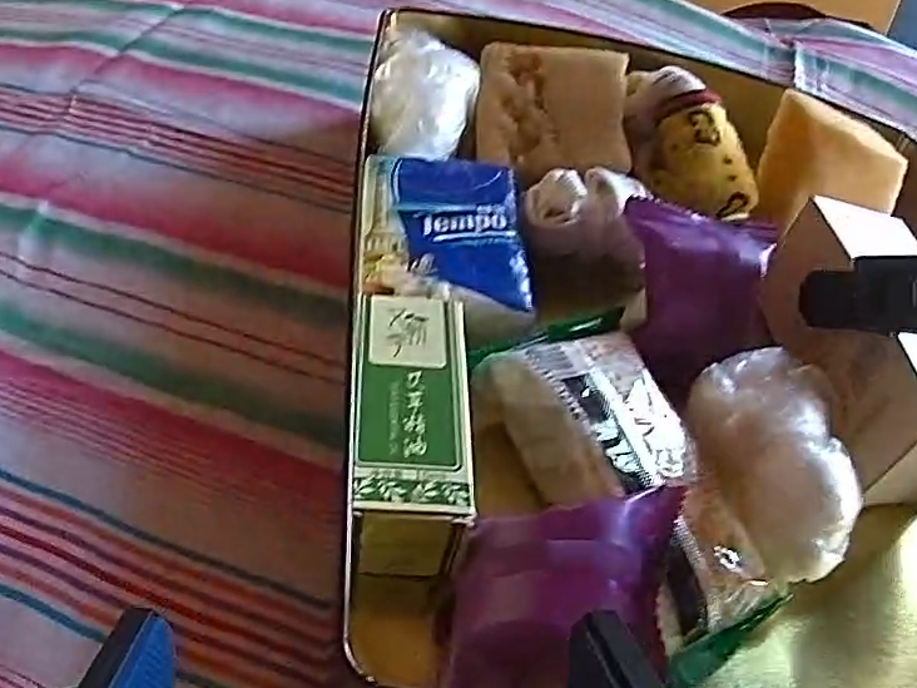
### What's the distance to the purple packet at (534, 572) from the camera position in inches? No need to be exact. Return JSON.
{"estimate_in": 6}

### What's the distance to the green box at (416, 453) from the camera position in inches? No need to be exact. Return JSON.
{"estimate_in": 7}

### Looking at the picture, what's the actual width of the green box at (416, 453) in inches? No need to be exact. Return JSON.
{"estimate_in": 1}

